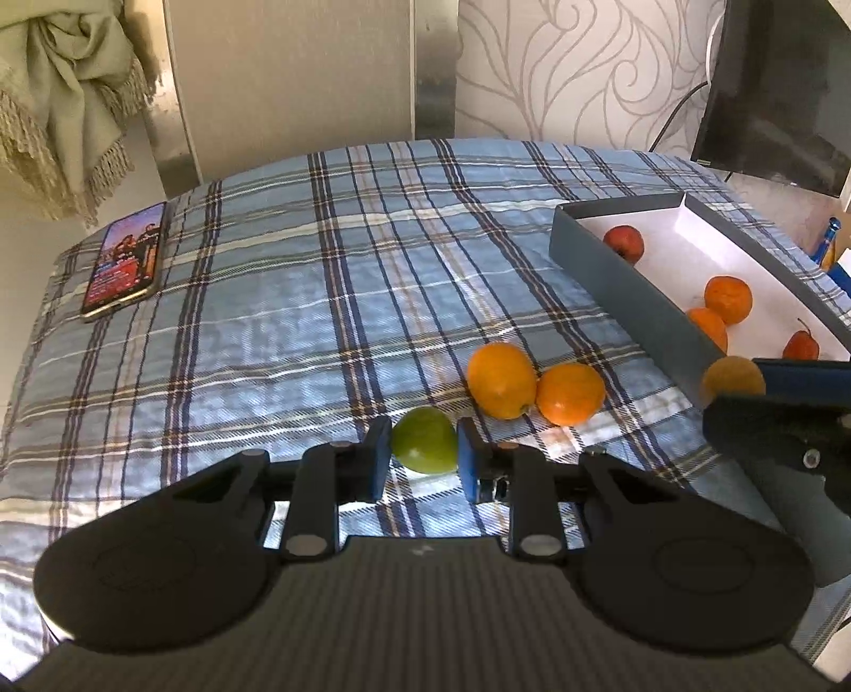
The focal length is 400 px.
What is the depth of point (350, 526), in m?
0.152
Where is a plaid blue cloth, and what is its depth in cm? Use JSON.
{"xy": [332, 291], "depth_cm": 25.3}
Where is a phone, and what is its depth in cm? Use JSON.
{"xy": [125, 274], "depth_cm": 26.3}
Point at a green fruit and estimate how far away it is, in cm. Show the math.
Position in the image: (424, 441)
Edges: (424, 406), (424, 473)
Apparent span = 473 - 406 = 67 px
Actual span ≈ 2.5 cm
Distance = focal length * actual span / apparent span = 400 * 2.5 / 67 = 14.9 cm
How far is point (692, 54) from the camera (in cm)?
45.9
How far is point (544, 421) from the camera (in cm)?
18.8
